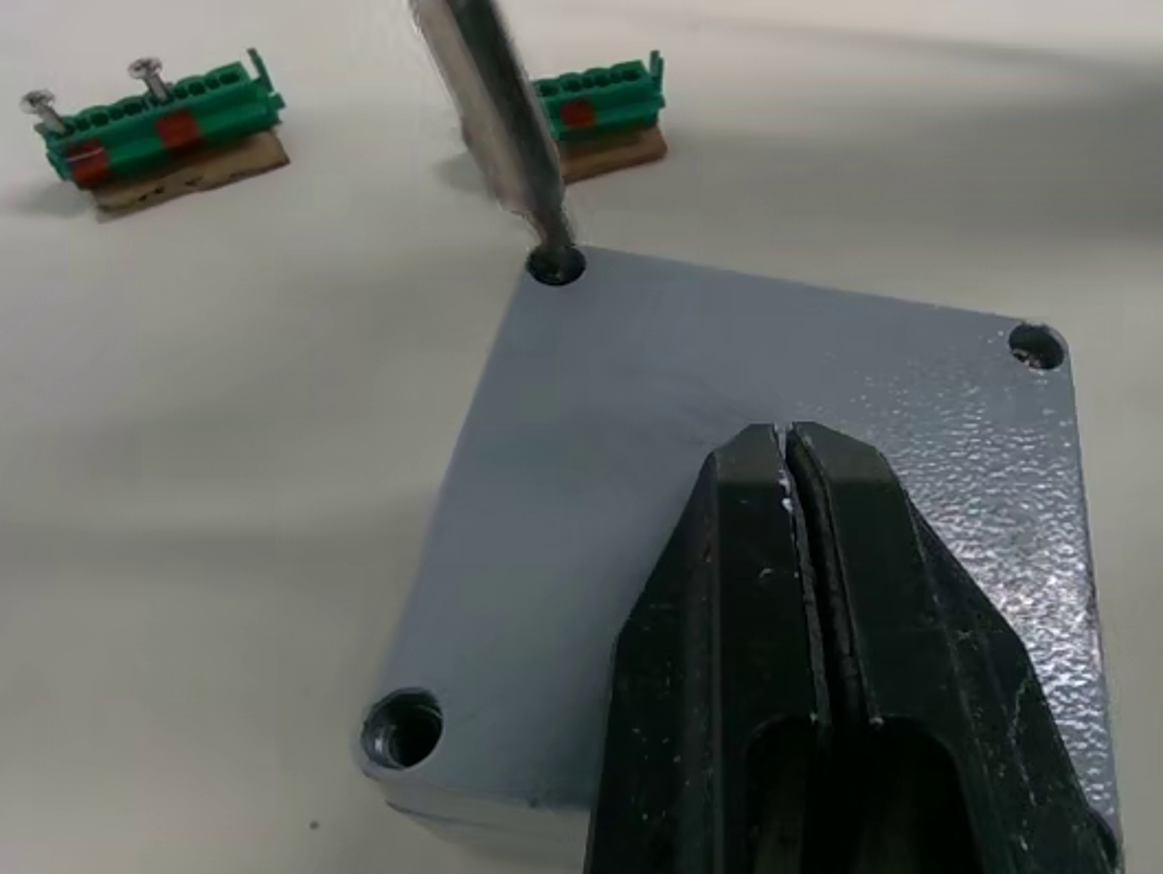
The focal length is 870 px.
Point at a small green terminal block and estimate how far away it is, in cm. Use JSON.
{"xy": [600, 102], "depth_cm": 19.4}
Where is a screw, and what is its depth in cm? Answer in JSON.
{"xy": [145, 69], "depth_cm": 18.3}
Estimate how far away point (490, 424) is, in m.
0.101
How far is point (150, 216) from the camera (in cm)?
18.4
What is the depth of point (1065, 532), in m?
0.097
